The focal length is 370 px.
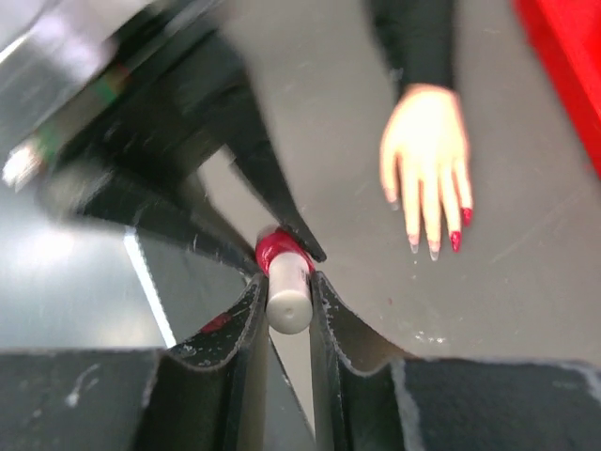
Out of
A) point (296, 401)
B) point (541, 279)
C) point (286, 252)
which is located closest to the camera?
point (286, 252)

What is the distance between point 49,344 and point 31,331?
0.034 meters

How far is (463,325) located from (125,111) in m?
0.401

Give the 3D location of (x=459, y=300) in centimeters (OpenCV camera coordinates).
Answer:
(17.5, 7.9, 40.3)

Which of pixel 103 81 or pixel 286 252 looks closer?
pixel 103 81

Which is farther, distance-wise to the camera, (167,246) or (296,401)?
(167,246)

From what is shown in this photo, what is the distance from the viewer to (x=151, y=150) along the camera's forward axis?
0.431 feet

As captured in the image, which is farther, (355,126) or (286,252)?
(355,126)

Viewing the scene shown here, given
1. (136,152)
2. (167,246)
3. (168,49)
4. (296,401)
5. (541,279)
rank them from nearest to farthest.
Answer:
(168,49)
(136,152)
(541,279)
(296,401)
(167,246)

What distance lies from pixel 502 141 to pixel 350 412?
42.5 centimetres

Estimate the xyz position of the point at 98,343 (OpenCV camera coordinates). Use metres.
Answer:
(-0.270, 0.153, 0.487)

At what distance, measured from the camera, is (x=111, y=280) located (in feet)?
1.594

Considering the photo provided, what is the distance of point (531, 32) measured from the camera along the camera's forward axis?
1.252 feet

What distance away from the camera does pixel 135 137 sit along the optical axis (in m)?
0.116

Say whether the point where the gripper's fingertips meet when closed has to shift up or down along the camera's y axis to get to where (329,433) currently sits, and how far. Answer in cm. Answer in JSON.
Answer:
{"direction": "down", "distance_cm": 1.7}

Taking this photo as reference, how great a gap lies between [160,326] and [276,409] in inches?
7.05

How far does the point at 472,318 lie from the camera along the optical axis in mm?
399

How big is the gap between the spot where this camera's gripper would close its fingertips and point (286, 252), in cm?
1.3

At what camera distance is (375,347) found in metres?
0.077

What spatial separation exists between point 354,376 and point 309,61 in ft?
1.504

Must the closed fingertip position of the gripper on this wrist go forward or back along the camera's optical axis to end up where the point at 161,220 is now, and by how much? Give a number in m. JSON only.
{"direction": "back", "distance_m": 0.019}

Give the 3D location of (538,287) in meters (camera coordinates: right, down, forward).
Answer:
(0.253, 0.062, 0.387)

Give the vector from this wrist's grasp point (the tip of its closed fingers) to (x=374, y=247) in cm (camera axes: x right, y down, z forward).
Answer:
(8.8, 0.2, 27.4)

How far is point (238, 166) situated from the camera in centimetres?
13.4

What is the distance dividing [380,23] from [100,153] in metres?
0.391

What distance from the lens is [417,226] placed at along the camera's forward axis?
0.397 meters

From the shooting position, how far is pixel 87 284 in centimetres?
49.3
